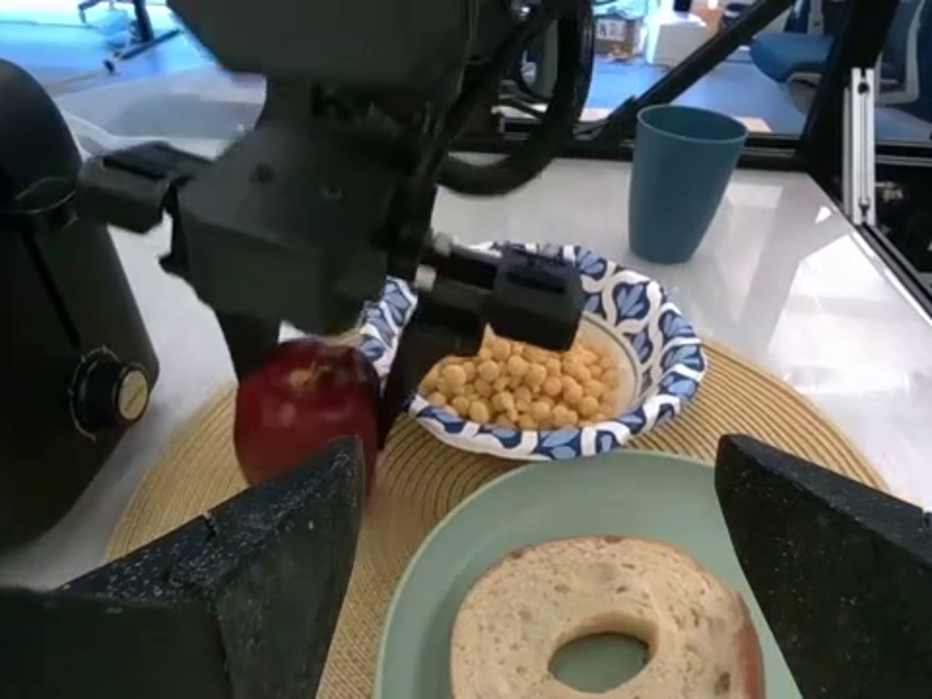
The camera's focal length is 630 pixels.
Suppose two grippers wait at opposite side edges of the image. Which one, left or right, has the shorter reach to the bowl at pixel x=637, y=327?
Answer:
right
Where would the bowl at pixel x=637, y=327 land, top or bottom, once the image is given a quarter-turn counterclockwise?
Answer:
top
